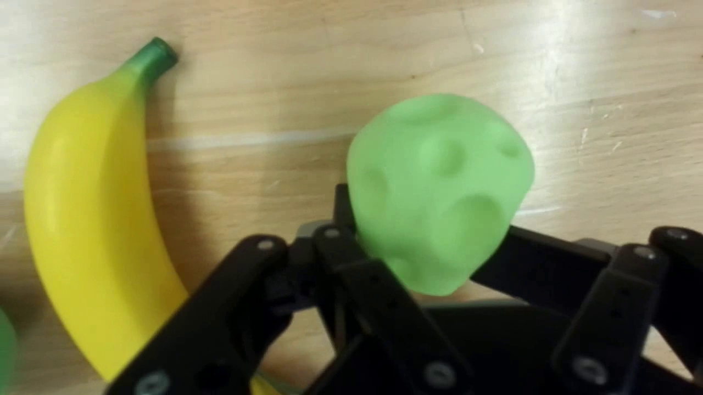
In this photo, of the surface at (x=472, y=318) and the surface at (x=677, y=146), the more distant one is the surface at (x=677, y=146).
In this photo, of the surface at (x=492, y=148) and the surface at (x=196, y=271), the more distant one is the surface at (x=196, y=271).
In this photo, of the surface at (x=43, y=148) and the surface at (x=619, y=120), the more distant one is the surface at (x=619, y=120).
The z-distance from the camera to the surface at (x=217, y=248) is 7 in.
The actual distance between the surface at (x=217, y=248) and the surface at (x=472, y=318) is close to 5 in.
